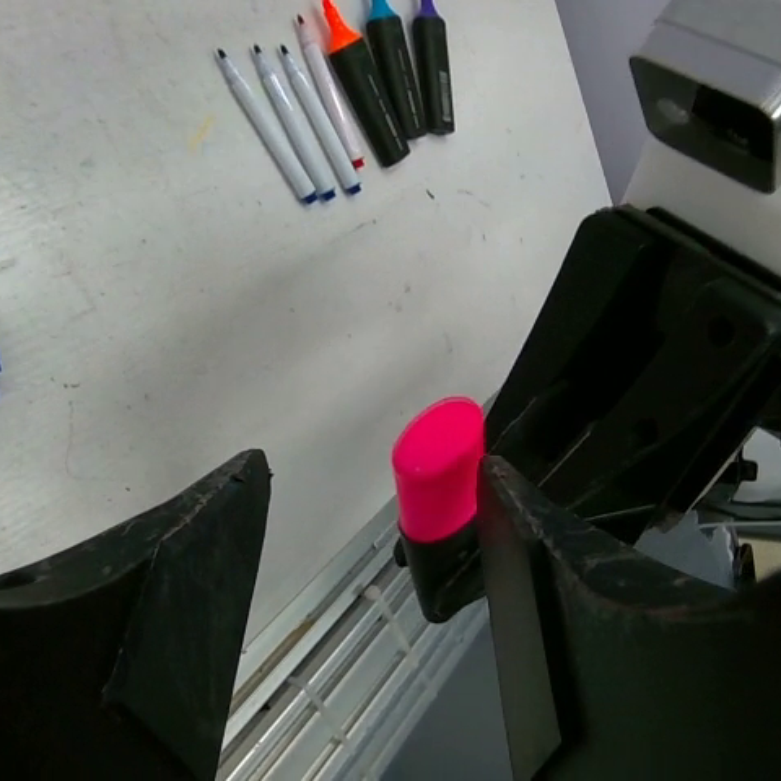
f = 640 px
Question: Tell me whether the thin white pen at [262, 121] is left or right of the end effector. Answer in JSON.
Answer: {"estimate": "left"}

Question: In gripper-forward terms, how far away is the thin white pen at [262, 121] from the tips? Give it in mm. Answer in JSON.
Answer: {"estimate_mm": 243}

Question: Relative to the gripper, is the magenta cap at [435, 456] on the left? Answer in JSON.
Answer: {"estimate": false}

